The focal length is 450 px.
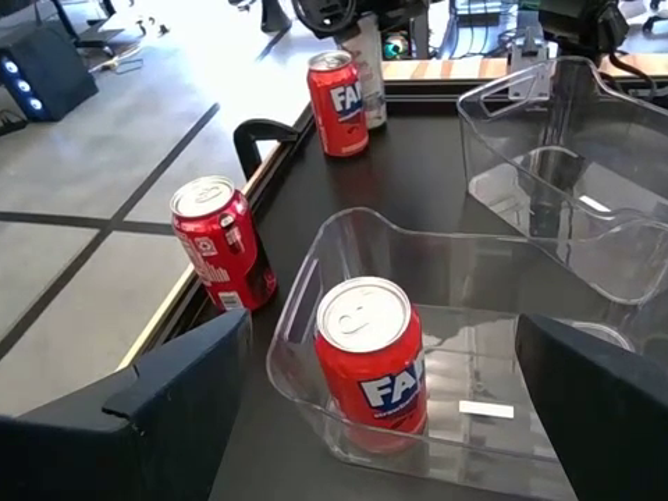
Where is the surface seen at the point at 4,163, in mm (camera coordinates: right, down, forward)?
(-1833, -484, 2536)

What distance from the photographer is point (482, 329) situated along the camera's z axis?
1.260ft

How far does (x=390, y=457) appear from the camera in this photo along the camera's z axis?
11.31 inches

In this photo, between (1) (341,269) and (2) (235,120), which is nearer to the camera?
(1) (341,269)

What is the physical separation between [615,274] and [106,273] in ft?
5.84

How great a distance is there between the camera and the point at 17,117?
284.8 centimetres

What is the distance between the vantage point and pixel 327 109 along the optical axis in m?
0.56

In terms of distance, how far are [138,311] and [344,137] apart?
49.63 inches

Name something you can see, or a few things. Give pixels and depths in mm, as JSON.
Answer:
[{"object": "upright red can", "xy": [370, 365], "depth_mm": 241}]

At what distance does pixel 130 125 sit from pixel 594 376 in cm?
292.3

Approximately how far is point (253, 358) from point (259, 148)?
0.38 m

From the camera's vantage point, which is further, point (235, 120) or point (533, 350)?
point (235, 120)

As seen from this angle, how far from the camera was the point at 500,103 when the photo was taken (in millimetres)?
487

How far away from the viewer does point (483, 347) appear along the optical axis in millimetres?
372

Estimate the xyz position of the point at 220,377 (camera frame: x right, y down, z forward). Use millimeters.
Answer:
(-21, 24, 86)

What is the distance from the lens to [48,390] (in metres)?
1.40

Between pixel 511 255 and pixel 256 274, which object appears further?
pixel 256 274

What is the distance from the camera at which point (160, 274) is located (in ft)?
5.55
